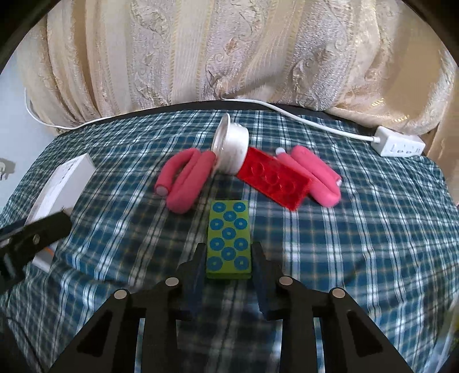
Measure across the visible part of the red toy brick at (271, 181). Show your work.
Real size: about 3.1 cm
Opposite edges: (264, 194), (282, 163)
Apparent size = sqrt((282 - 264)^2 + (194 - 163)^2) = 36 px
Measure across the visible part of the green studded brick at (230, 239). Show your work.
Real size: about 3.0 cm
Opposite edges: (207, 239), (250, 239)
Apparent size = 250 - 207 = 43 px
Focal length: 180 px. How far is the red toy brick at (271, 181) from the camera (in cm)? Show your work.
Distance = focal length * real size / apparent size = 180 * 3.1 / 36 = 15.5 cm
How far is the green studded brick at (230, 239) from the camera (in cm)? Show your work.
Distance = focal length * real size / apparent size = 180 * 3.0 / 43 = 12.6 cm
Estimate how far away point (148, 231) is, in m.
0.14
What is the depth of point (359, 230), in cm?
13.3
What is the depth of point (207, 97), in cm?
31.6
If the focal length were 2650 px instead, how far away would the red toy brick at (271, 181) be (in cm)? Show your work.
Distance = focal length * real size / apparent size = 2650 * 3.1 / 36 = 228.2 cm
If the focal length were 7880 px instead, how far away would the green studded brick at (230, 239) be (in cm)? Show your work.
Distance = focal length * real size / apparent size = 7880 * 3.0 / 43 = 549.8 cm
